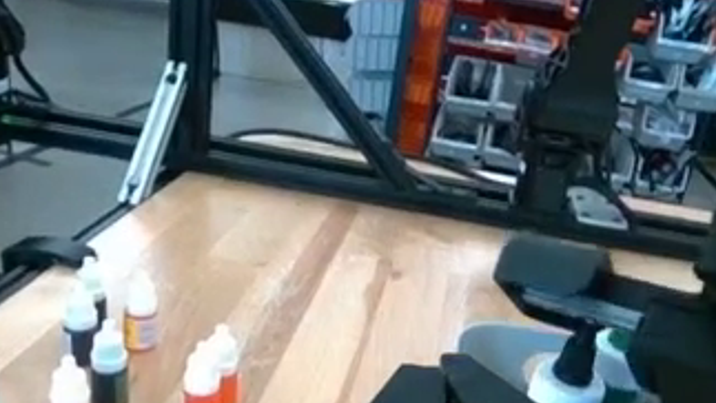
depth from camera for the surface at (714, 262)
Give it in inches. It's roughly 8.4 inches from the lens.
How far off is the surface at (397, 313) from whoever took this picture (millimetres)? I'd estimate 504 millimetres.
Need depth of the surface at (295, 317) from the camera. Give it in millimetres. Around 480 millimetres.
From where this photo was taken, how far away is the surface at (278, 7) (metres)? Depth: 0.671 metres.
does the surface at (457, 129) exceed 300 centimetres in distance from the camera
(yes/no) No.
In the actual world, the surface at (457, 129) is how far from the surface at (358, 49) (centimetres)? Roughly 59.1 centimetres.
